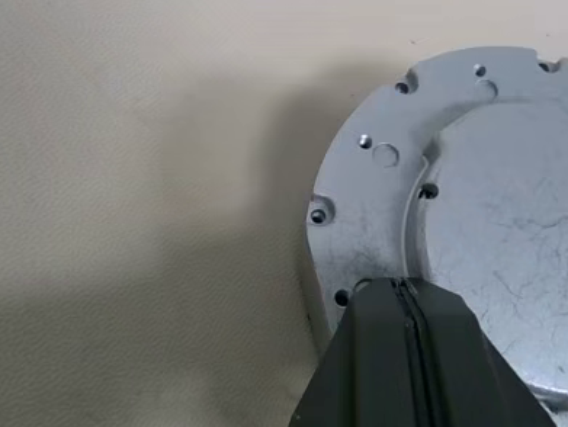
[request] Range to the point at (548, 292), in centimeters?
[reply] around 10.0 centimeters
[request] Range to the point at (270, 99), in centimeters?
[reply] around 14.9 centimeters
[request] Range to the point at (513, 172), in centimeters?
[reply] around 10.9 centimeters
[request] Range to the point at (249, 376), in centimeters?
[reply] around 12.1 centimeters
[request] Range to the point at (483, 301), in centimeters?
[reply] around 9.9 centimeters
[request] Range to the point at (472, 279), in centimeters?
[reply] around 10.0 centimeters
